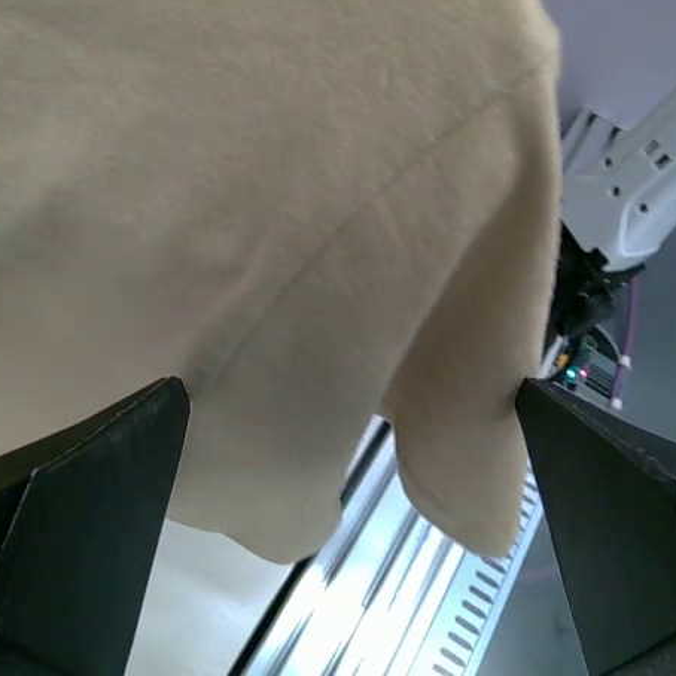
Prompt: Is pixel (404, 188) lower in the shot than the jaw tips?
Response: no

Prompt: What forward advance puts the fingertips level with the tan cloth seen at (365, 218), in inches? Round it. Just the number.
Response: 1

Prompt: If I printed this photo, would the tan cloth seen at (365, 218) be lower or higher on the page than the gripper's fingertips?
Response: higher

